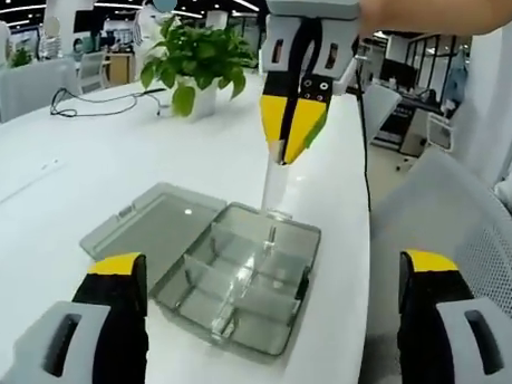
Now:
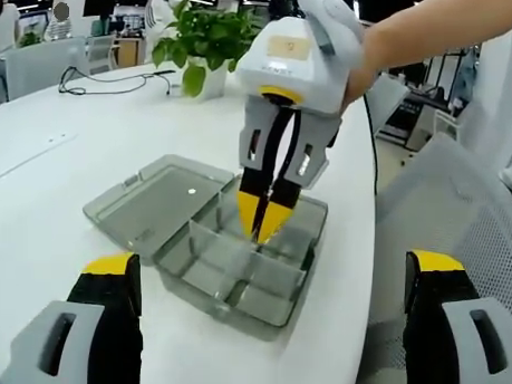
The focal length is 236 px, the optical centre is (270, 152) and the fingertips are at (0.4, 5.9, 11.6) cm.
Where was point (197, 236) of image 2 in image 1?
[193, 268]
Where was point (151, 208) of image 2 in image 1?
[146, 239]
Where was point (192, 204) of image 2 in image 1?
[186, 235]
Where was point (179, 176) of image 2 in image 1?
[171, 206]
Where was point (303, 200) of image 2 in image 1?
[297, 226]
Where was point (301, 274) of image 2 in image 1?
[296, 303]
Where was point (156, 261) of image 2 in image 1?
[154, 295]
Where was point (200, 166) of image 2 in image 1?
[192, 195]
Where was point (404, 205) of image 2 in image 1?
[399, 223]
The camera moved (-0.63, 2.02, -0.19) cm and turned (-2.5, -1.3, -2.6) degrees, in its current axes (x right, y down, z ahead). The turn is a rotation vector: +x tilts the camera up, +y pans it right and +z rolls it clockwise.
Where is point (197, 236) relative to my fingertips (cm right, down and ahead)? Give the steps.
Same point in image 1: (193, 268)
Lens distortion: too large to triangulate
Depth by eye ≈ 20.6 cm
Right of the camera ≈ -6.9 cm
Down from the camera ≈ 7.9 cm
Offset = (right, down, depth) - fingertips = (-6.9, 7.9, 20.6) - (0.4, 5.9, 11.6) = (-7.3, 2.0, 9.0) cm
Between the fingers? no
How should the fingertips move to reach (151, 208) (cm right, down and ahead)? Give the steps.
Same point in image 1: (146, 239)
Lens distortion: too large to triangulate
Depth by eye ≈ 23.7 cm
Right of the camera ≈ -13.6 cm
Down from the camera ≈ 6.3 cm
Offset = (right, down, depth) - fingertips = (-13.6, 6.3, 23.7) - (0.4, 5.9, 11.6) = (-14.0, 0.4, 12.1) cm
Between the fingers? no
